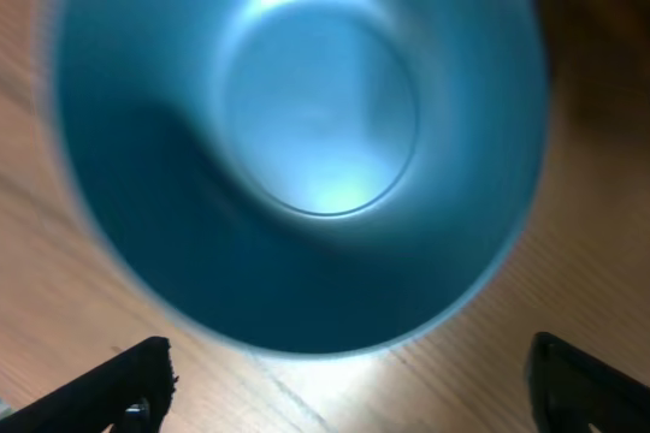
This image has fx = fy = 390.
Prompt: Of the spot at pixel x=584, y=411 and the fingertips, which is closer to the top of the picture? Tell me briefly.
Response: The fingertips are closer to the top edge than the spot at pixel x=584, y=411.

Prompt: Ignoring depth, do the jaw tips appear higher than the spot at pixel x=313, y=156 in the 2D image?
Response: No.

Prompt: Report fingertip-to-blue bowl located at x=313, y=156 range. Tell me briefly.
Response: About 0.114 metres.

